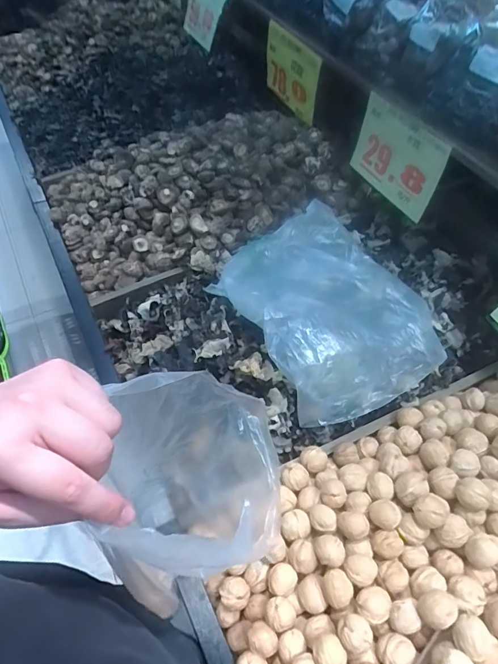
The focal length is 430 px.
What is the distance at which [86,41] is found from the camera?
130.7cm

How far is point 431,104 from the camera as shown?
73.3 cm

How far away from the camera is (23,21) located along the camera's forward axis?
1.363 metres

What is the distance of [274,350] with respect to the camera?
55.3 centimetres

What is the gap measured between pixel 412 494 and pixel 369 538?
0.246 feet

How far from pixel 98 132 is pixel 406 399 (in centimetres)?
93.3

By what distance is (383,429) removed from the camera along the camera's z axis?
2.062 feet

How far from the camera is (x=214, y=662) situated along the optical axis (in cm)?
49.2

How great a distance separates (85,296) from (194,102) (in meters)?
0.636

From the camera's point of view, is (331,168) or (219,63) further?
(219,63)

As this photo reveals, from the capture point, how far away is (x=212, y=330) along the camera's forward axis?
650 mm

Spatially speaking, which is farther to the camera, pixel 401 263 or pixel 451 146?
pixel 401 263

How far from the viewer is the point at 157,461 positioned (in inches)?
18.27

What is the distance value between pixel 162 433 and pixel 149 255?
1.612ft

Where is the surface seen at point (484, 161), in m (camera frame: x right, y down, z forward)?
(0.370, -0.268, 0.676)

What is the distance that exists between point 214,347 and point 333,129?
0.679 metres

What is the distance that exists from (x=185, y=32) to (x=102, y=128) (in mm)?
604

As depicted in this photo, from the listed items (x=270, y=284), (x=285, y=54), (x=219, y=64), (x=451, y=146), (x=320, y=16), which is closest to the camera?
(x=270, y=284)

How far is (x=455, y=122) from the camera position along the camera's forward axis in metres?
0.698

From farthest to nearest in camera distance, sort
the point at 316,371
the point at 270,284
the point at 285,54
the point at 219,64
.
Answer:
the point at 219,64, the point at 285,54, the point at 270,284, the point at 316,371

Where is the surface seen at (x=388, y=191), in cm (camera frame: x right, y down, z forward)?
(27.7, -27.8, 85.3)

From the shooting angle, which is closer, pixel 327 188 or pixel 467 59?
pixel 467 59

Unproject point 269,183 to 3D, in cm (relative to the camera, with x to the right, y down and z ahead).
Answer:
(4.3, -31.1, 89.7)
